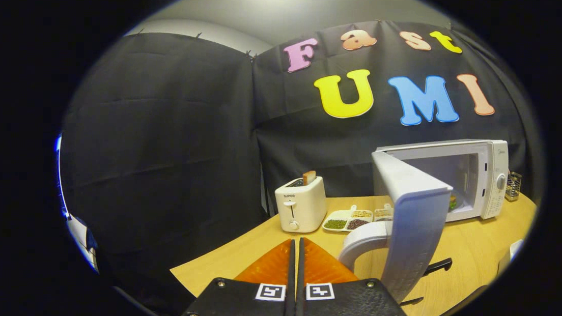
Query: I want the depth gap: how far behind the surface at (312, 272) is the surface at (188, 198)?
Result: 24.4 inches
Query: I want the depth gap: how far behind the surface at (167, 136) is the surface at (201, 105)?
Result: 5.8 inches
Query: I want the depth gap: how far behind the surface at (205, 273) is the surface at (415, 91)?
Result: 11.1 inches
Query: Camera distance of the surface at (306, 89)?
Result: 34.8 inches
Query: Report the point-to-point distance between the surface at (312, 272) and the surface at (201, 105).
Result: 38.0 inches
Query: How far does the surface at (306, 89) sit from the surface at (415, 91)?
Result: 23.6 inches
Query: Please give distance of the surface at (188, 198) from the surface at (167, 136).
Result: 14.0 inches
